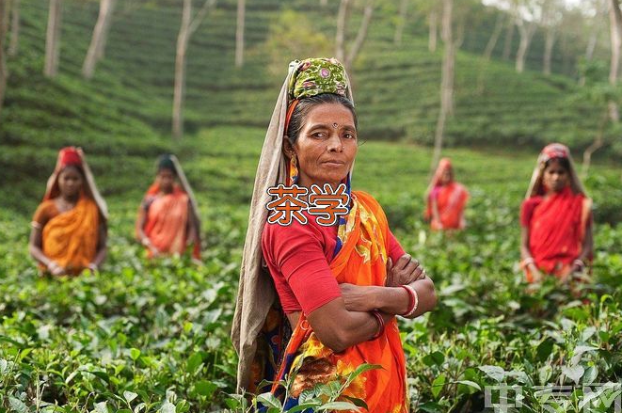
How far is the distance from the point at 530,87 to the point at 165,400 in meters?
33.9

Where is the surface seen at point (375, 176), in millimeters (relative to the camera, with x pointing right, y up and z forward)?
(2162, 1003, 20879)

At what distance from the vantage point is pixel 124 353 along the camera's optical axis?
2346 millimetres

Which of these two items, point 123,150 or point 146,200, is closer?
point 146,200

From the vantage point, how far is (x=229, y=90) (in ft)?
103

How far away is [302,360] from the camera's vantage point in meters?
1.64

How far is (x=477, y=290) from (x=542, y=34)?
50.7m

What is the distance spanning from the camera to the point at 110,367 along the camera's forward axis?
2.15 metres

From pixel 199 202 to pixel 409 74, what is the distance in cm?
1975

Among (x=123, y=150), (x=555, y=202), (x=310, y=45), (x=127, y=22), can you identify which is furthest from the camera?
(x=127, y=22)

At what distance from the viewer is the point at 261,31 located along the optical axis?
123ft

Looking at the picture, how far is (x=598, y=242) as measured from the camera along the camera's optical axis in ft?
23.6

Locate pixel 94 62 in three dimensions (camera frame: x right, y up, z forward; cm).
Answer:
(-846, 563, 2452)

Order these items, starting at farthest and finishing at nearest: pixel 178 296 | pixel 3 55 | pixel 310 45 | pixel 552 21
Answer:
1. pixel 552 21
2. pixel 310 45
3. pixel 3 55
4. pixel 178 296

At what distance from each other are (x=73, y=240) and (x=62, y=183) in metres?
0.45

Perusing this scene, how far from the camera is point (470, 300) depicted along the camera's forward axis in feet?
11.6

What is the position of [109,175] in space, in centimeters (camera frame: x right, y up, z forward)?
(-530, 82, 1651)

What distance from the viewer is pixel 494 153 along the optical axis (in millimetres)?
26917

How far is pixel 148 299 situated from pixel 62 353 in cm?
109

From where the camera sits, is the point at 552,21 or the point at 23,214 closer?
the point at 23,214

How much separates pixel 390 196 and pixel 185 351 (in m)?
11.2

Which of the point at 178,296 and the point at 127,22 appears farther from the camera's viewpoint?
the point at 127,22

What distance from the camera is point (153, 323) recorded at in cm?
318
